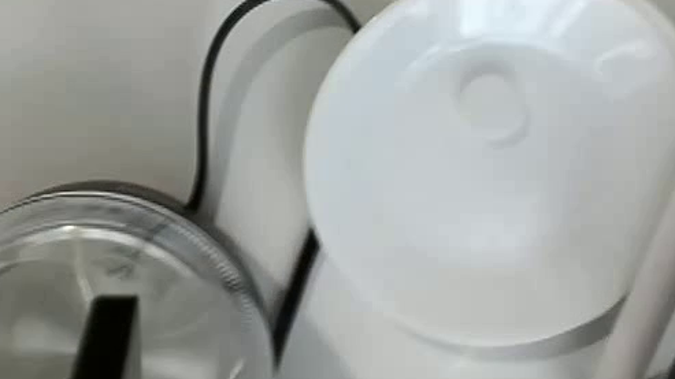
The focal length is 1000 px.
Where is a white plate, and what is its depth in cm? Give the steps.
Pixel: (508, 106)
Opposite edges: (327, 74), (655, 218)
Apparent span = √((655 - 327)² + (218 - 74)²) = 358 px
Physical span ≈ 16.1 cm
Distance from the camera = focal length × physical span / apparent span = 1000 × 16.1 / 358 = 45.0 cm
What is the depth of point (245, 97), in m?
0.461
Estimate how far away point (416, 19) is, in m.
0.425
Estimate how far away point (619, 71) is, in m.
0.429
